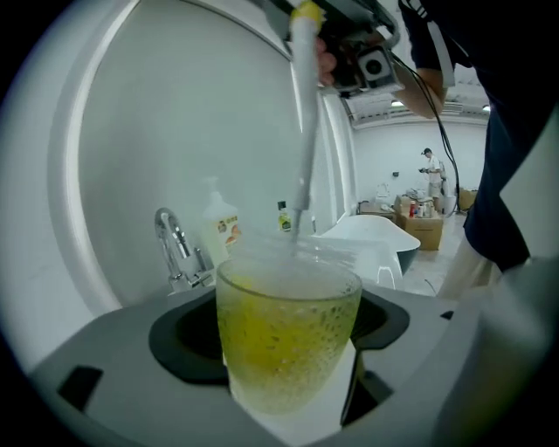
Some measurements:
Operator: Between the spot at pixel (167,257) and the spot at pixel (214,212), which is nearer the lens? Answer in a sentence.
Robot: Comparing how far the spot at pixel (214,212) and the spot at pixel (167,257) are from the camera, the nearer is the spot at pixel (167,257).
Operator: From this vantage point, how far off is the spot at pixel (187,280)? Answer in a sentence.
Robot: Measured from the camera, the spot at pixel (187,280) is 250 mm away.
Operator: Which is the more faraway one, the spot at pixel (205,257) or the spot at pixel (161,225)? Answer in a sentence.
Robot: From the camera's viewpoint, the farther of the spot at pixel (205,257) and the spot at pixel (161,225) is the spot at pixel (205,257).
